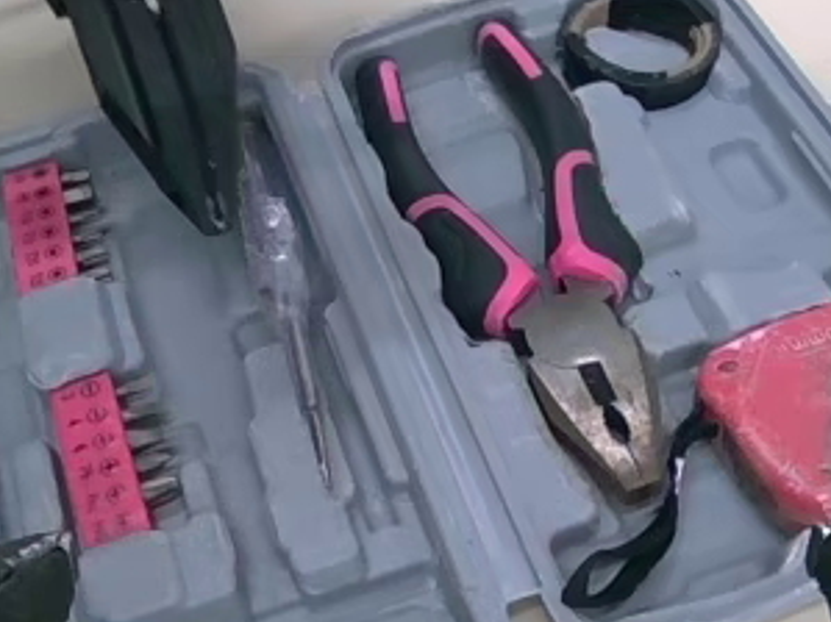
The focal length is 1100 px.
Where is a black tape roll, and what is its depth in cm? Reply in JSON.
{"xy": [662, 12], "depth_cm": 31.8}
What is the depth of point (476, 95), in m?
0.315
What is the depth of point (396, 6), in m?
0.350
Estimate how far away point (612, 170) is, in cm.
28.9
